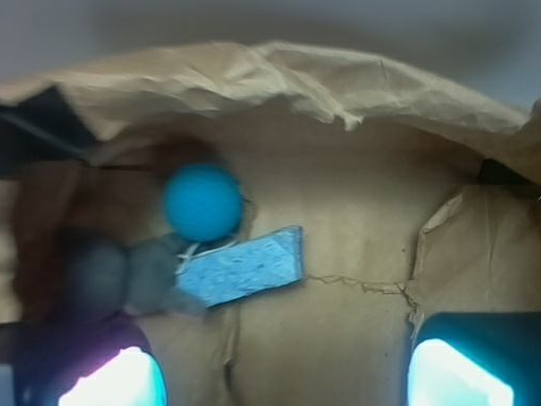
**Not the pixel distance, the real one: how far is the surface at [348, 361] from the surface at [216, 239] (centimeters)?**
10.5cm

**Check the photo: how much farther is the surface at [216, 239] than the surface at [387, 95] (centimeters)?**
6.1cm

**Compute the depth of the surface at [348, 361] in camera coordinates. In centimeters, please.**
19.7cm

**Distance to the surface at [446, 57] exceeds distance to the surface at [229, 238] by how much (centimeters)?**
3.4cm

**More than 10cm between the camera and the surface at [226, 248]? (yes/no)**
Yes

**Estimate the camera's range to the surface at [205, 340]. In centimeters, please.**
19.2cm

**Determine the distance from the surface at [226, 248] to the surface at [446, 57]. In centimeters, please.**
19.3cm

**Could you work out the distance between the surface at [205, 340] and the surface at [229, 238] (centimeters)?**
6.0cm

